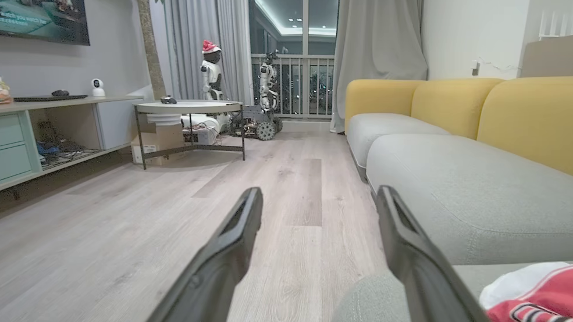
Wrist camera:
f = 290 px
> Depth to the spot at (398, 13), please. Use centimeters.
Approximately 324.1 cm
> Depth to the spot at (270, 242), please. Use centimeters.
Approximately 121.2 cm
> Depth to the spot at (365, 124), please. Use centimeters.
Approximately 201.3 cm
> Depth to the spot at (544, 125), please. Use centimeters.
Approximately 104.0 cm
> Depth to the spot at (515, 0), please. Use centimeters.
Approximately 163.9 cm
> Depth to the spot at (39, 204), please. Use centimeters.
Approximately 168.6 cm
